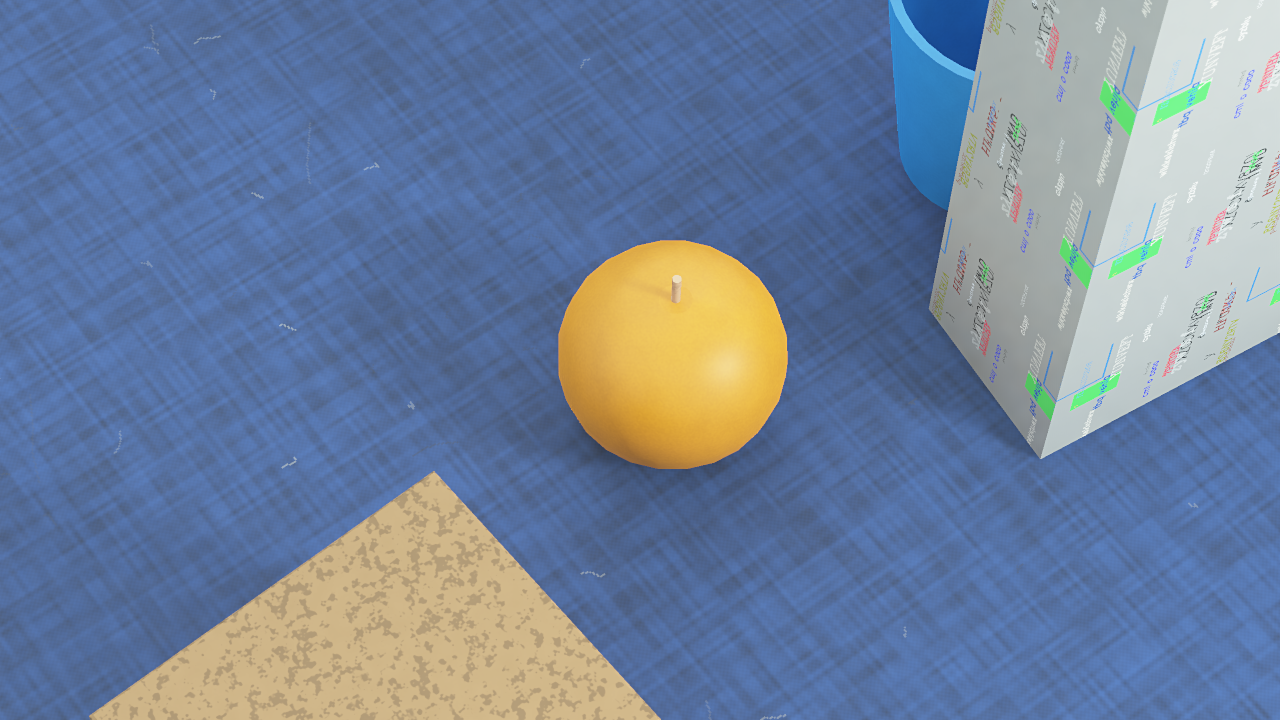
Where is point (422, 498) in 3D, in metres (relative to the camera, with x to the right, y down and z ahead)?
(-0.053, 0.034, 0.751)

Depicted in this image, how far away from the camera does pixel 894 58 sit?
860 millimetres

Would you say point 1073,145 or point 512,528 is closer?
point 1073,145

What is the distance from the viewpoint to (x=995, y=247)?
81.8 centimetres

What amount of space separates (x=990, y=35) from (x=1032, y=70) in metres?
0.018

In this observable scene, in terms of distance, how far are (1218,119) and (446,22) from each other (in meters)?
0.278

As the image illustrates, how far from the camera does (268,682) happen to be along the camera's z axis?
2.379ft

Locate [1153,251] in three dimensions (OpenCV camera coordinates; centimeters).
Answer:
(13.1, -2.8, 78.1)

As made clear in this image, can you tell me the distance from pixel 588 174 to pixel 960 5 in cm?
11.9

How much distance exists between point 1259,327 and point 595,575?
0.202 meters

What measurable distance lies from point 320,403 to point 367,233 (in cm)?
5.8

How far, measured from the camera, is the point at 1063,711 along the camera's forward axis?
0.817 meters

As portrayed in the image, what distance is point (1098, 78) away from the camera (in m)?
0.720

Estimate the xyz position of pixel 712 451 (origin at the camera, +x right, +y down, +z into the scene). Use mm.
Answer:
(20, 25, 823)

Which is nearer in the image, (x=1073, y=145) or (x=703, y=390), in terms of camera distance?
(x=1073, y=145)

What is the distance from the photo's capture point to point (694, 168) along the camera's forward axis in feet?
2.964

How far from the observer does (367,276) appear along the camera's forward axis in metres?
0.882

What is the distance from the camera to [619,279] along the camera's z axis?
2.688 ft

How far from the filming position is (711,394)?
809mm

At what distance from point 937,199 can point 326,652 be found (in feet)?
0.851

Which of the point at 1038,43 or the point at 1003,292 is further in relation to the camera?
the point at 1003,292
